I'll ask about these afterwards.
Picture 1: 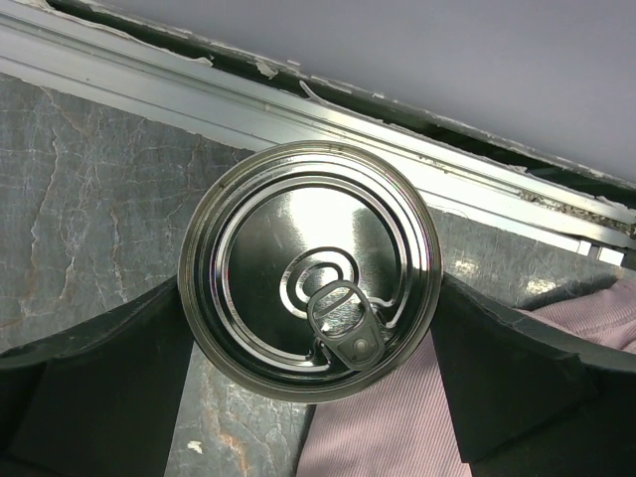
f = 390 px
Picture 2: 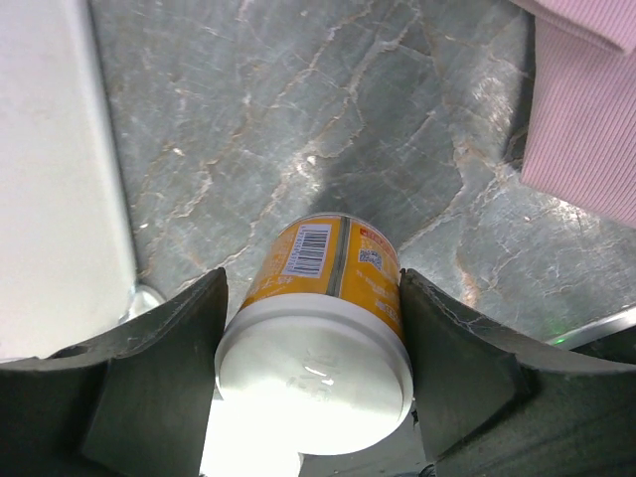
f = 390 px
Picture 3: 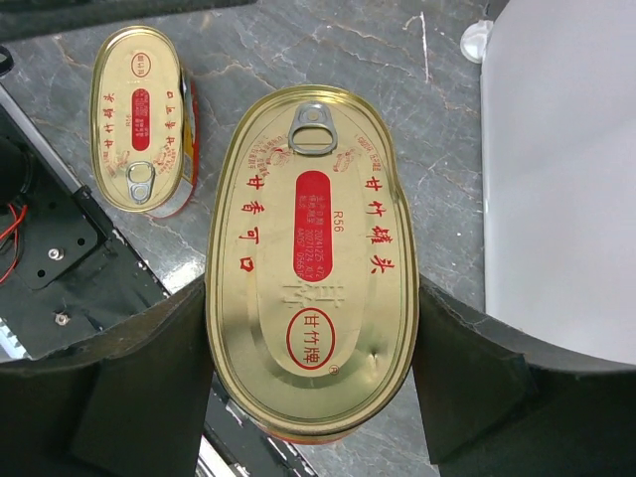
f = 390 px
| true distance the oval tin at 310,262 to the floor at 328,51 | 11.0 inches |
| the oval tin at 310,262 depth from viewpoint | 5.2 inches |
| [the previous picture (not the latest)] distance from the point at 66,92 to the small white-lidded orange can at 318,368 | 7.4 inches |
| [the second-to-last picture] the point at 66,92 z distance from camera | 7.6 inches |
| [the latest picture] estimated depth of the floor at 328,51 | 13.7 inches |
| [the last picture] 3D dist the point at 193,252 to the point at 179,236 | 0.7 inches |
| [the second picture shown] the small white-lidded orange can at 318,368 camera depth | 4.4 inches |
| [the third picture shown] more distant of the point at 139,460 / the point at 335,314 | the point at 335,314 |
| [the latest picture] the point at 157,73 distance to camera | 11.8 inches |
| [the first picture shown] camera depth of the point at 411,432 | 7.8 inches |
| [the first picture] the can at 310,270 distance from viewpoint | 4.9 inches |
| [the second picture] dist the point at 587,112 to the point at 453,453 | 4.8 inches |
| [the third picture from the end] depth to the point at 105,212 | 8.5 inches |
